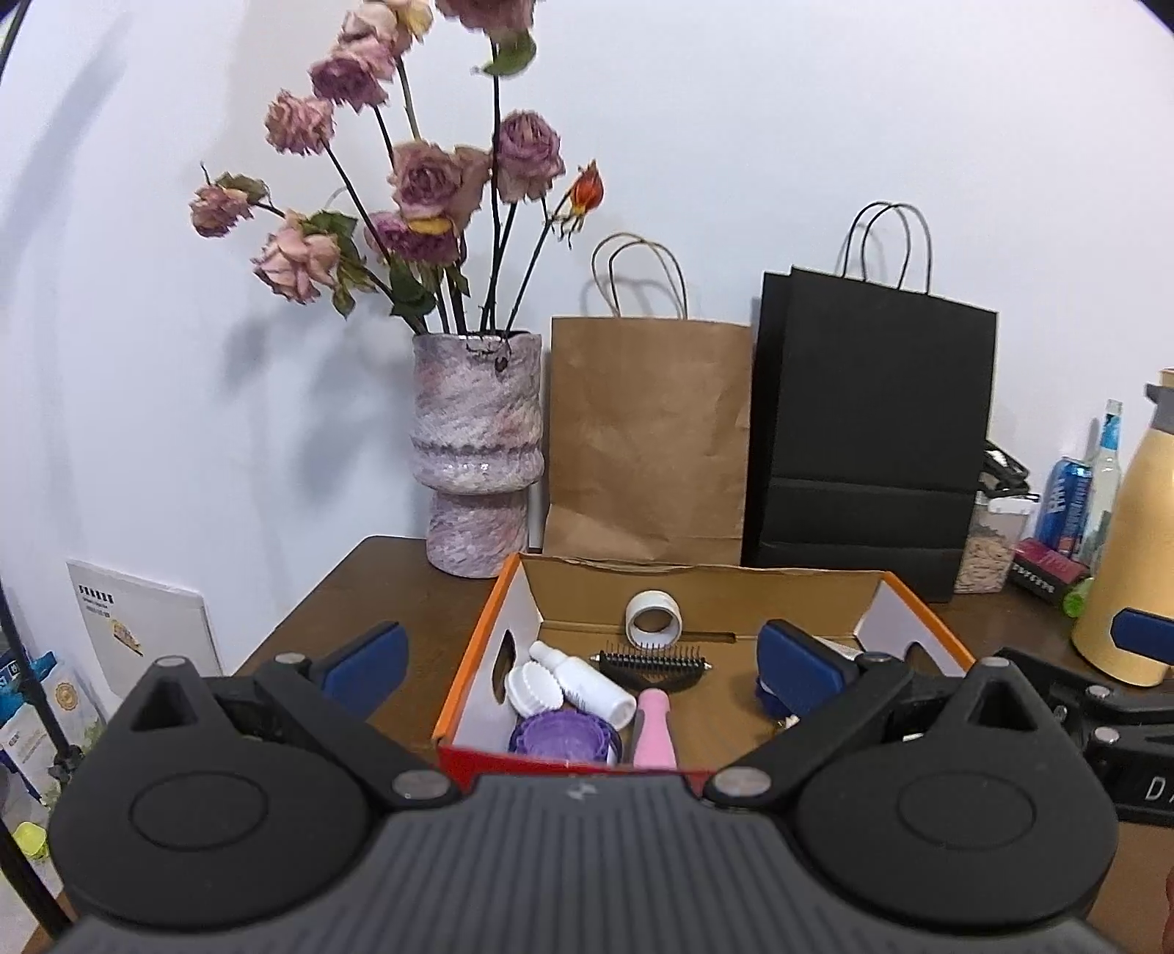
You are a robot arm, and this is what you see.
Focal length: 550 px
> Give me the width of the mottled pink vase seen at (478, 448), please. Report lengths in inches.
Something like 4.8 inches.
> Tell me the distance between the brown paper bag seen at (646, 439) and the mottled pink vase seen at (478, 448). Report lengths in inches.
Roughly 6.5 inches.
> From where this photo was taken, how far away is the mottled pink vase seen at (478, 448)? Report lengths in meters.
Approximately 0.482 meters.
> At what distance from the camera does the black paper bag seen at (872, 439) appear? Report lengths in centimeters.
47.7 centimeters from the camera.
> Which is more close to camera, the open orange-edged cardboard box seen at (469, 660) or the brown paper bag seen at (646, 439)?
That would be the open orange-edged cardboard box.
